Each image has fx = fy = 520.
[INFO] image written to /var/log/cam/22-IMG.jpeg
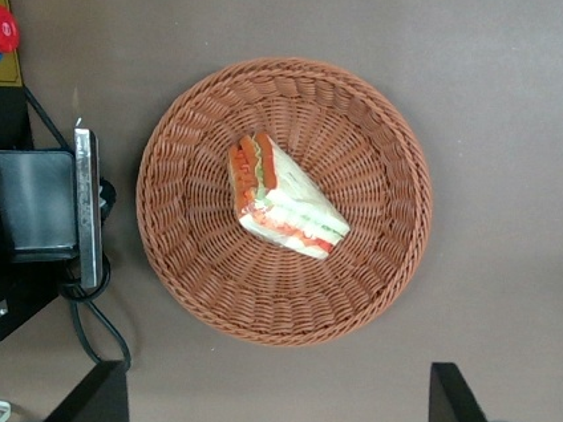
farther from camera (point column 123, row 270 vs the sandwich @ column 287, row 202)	point column 123, row 270
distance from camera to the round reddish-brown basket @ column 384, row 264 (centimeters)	54
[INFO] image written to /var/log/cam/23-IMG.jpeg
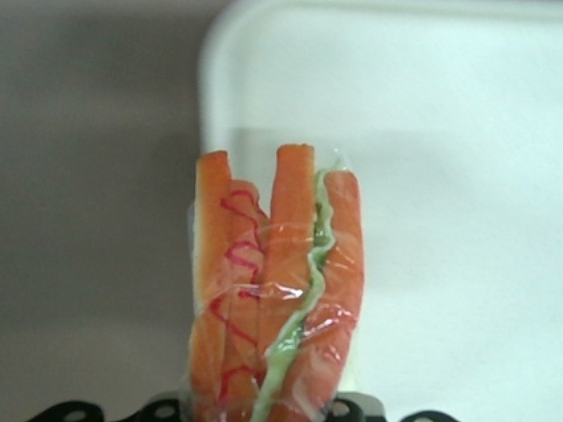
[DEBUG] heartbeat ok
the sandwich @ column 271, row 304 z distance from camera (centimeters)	12
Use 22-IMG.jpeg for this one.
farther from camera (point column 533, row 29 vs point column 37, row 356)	point column 37, row 356
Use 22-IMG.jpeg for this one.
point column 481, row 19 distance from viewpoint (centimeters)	51
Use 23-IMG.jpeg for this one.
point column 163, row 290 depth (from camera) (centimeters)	26
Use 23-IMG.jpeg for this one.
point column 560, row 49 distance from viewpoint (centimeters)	20
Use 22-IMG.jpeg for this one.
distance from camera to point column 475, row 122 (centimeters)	53
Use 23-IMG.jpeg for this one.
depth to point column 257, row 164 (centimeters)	23
